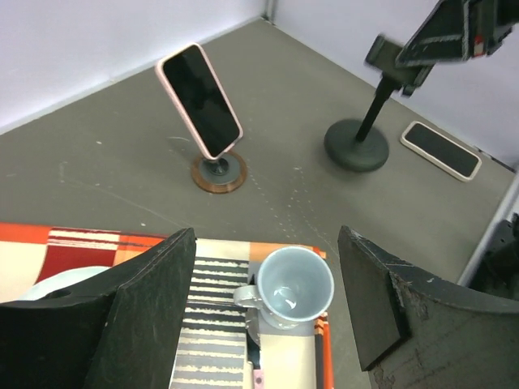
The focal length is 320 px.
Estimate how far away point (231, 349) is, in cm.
39.0
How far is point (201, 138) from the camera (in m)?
0.44
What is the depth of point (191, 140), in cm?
57.5
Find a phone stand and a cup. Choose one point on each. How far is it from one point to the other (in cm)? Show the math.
Phone stand: pixel (220, 176), depth: about 52.6 cm
Cup: pixel (293, 291), depth: about 41.6 cm
Gap in the image plane: about 19.2 cm
Depth gap = 52.6 - 41.6 = 11.0 cm
Total distance = sqrt(gap in the image plane^2 + depth gap^2) = sqrt(19.2^2 + 11.0^2) = 22.1 cm
